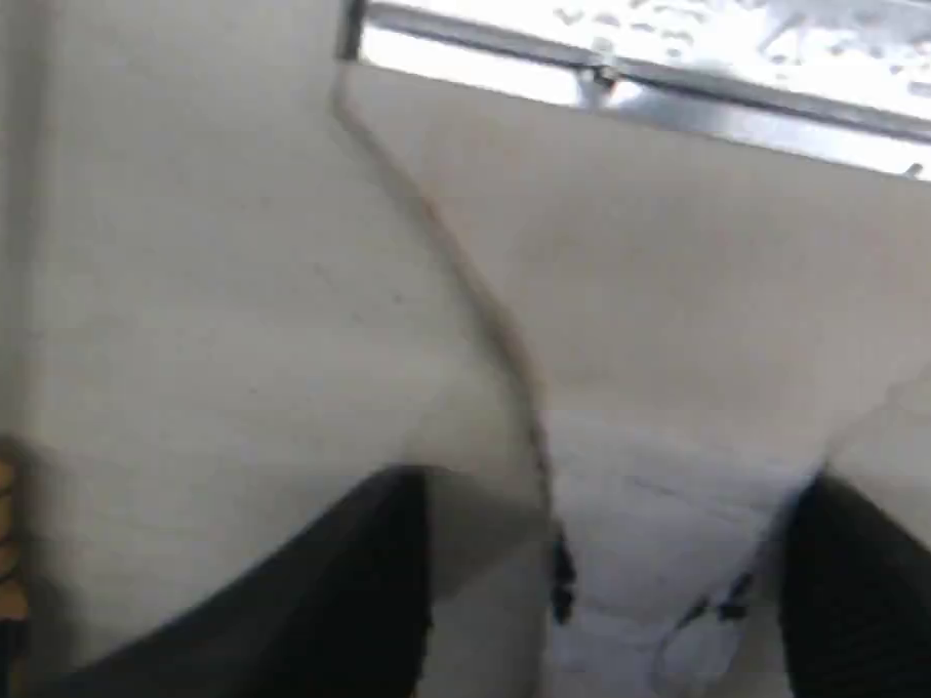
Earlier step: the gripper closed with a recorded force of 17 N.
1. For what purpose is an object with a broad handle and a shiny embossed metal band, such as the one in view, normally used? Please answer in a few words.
Applying paint
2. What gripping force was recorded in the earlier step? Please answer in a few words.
17 N
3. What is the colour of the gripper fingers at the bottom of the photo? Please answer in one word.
Black
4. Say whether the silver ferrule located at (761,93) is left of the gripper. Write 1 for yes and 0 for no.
0
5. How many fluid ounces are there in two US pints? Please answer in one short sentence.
There are 32 US fluid ounces in two US pints.
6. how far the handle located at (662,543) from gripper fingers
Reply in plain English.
Straight-line range from the fingertips to the handle located at (662,543): 0.012 m.
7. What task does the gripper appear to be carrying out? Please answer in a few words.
Grasping a tool by its handle
